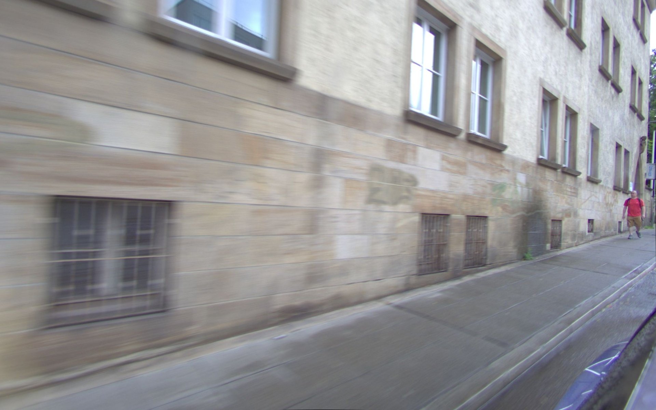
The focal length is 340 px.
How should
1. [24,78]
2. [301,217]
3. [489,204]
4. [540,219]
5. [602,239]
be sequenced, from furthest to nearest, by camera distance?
[602,239] > [540,219] > [489,204] > [301,217] > [24,78]

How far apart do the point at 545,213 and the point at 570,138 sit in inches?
137

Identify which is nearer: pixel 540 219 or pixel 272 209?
pixel 272 209

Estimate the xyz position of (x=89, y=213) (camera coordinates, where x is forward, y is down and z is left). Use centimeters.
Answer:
(283, 10, 195)

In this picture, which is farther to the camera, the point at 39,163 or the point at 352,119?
the point at 352,119

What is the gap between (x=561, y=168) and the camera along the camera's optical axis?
9291 mm

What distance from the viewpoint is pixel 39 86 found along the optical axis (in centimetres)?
241

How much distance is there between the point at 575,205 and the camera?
10107 mm

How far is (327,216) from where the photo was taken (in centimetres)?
408

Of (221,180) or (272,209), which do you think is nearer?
(221,180)

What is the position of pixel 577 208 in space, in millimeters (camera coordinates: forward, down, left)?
(10247, 205, -7674)

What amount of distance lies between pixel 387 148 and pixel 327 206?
1326 mm

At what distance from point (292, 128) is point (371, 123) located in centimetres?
129

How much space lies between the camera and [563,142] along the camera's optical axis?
30.9ft

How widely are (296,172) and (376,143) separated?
55.1 inches

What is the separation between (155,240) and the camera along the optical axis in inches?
120

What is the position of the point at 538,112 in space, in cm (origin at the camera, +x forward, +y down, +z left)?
(820, -207, -521)

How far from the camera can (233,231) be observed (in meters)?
3.35

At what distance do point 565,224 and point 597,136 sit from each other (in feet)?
15.1

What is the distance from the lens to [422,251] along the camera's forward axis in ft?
20.7

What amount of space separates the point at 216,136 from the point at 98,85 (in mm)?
974

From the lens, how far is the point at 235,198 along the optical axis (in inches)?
132

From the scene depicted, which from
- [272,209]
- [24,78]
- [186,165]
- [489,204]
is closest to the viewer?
[24,78]
